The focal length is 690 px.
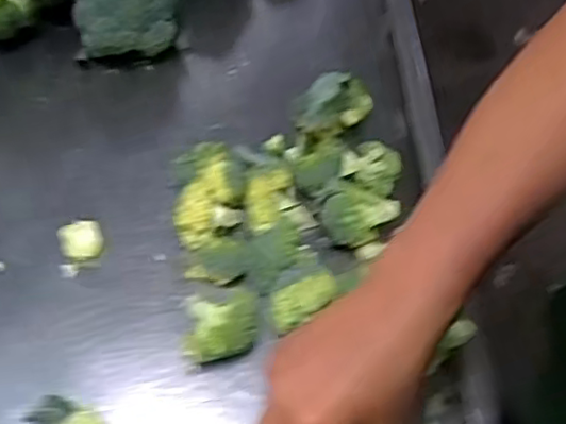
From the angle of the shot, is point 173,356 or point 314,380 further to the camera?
point 173,356

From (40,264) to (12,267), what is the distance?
0.029m

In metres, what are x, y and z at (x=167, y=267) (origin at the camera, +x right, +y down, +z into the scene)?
(-0.111, 0.053, 0.654)

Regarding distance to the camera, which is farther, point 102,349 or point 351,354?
point 102,349

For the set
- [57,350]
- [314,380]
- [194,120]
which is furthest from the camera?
[194,120]

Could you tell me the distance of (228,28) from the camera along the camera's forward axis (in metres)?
0.812

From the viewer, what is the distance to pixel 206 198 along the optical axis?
646mm

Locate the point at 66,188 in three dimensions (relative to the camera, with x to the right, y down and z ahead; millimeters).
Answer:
(-224, -24, 693)

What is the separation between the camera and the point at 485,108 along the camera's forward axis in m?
0.427

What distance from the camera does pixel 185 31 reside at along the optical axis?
78.3cm

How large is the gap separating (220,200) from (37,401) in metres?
0.245

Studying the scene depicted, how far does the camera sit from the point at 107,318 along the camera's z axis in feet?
2.043

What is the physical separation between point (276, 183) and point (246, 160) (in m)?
0.036

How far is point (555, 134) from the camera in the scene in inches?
16.11

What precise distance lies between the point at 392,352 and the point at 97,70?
532 mm

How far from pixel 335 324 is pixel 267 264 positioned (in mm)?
233

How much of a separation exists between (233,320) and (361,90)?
27.3 centimetres

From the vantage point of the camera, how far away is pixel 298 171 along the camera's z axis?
0.683 metres

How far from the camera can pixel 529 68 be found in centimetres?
42.5

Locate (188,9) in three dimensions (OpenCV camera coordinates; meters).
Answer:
(-0.112, -0.239, 0.808)

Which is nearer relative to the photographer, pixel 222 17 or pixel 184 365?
pixel 184 365

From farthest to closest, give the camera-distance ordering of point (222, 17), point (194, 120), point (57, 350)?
point (222, 17)
point (194, 120)
point (57, 350)

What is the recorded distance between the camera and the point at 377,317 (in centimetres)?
38.2
